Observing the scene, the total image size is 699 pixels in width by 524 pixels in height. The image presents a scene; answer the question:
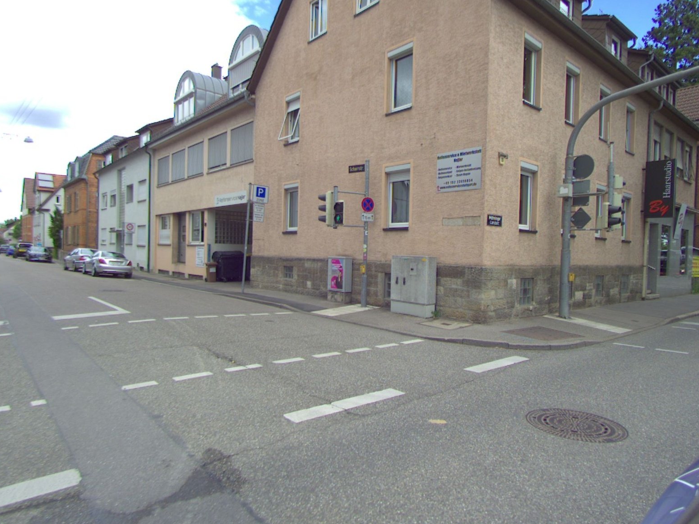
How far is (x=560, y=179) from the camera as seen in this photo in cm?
1230

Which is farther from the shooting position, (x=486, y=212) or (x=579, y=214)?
(x=579, y=214)

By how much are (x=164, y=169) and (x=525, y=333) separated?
74.0ft

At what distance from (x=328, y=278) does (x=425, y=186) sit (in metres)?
4.06

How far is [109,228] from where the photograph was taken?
1337 inches

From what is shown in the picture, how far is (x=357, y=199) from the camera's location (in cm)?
1288

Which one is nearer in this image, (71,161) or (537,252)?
(537,252)

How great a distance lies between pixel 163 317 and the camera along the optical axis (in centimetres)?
945

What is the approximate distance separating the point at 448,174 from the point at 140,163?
23907 mm

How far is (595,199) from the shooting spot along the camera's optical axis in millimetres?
13859

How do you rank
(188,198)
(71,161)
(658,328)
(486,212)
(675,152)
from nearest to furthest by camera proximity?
(486,212) → (658,328) → (675,152) → (188,198) → (71,161)

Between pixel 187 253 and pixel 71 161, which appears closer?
pixel 187 253

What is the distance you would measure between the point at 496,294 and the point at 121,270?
61.2 ft

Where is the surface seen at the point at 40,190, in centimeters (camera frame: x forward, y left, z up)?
(6281, 4471, 993)

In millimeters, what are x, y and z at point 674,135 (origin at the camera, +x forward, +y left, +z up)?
(19677, -13823, 5191)

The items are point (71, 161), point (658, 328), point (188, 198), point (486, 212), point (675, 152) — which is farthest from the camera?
point (71, 161)

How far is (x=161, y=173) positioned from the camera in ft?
84.4

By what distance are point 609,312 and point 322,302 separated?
8092 millimetres

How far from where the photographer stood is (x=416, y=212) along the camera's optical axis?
1136 centimetres

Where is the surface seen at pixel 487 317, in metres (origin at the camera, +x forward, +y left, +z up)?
(10.03, -3.03, -1.18)

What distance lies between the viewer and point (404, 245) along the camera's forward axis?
11.7 metres

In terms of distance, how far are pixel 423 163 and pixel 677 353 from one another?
6.32 metres

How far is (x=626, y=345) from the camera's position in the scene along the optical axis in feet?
28.4
